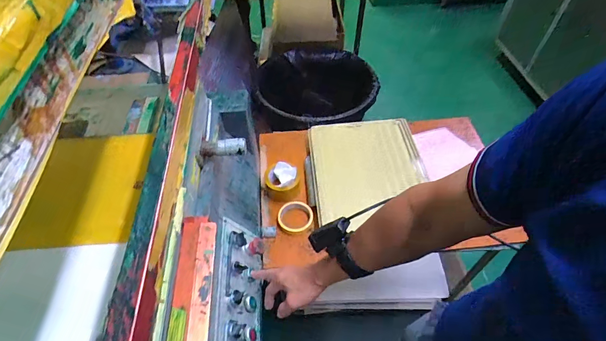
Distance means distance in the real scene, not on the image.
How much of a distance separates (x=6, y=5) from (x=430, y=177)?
40.66 inches

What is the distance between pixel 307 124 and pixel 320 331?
0.78 metres

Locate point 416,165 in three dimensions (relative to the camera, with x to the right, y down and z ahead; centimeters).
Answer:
(34.4, -1.6, 104.5)

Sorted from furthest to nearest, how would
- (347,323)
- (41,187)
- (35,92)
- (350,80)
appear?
(350,80), (347,323), (41,187), (35,92)

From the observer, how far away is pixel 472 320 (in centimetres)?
55.3

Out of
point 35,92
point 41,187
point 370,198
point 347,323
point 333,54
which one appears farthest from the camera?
point 333,54

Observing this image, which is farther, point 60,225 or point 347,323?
point 347,323

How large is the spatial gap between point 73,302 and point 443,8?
2707 millimetres

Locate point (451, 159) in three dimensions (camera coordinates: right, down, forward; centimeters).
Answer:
(44.9, -3.3, 104.4)

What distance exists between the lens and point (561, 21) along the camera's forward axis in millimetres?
1648

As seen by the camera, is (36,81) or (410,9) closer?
(36,81)

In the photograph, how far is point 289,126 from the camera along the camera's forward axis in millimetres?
1328

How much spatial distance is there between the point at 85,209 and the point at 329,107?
53.71 inches

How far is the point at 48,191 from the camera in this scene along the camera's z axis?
64.0cm

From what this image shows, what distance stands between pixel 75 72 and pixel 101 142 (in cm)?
52.3

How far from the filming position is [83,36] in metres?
0.20

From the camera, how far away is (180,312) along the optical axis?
46.2 cm

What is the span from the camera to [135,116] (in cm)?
70.7

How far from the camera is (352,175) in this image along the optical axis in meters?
1.04

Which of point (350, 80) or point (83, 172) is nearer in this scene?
point (83, 172)

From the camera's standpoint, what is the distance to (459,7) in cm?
246.3

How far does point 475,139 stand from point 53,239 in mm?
1116

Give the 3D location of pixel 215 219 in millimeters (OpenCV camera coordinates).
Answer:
(-177, 98, 697)
